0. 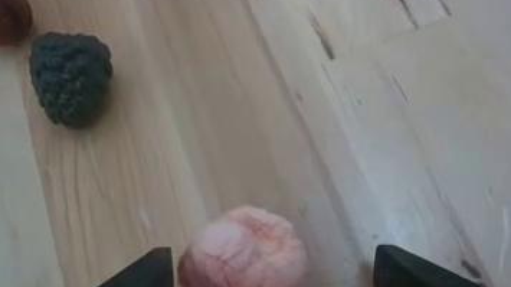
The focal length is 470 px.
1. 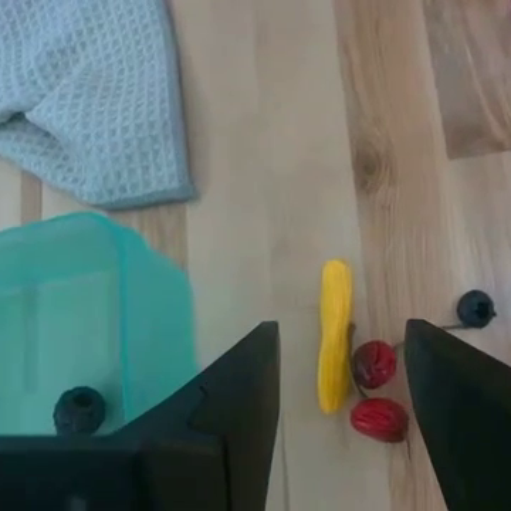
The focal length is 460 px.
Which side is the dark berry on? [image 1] right
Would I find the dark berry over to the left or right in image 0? left
